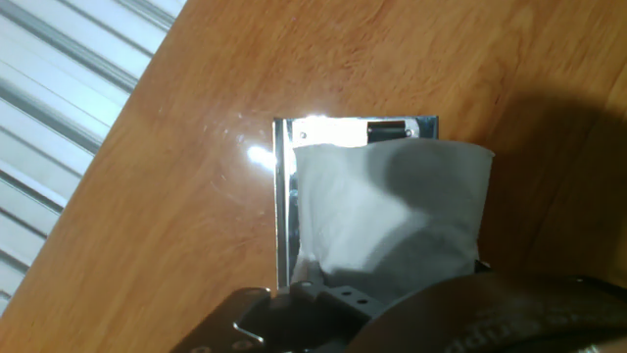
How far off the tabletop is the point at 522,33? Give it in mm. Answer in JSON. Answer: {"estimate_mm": 0}
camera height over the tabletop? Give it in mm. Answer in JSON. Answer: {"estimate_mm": 283}
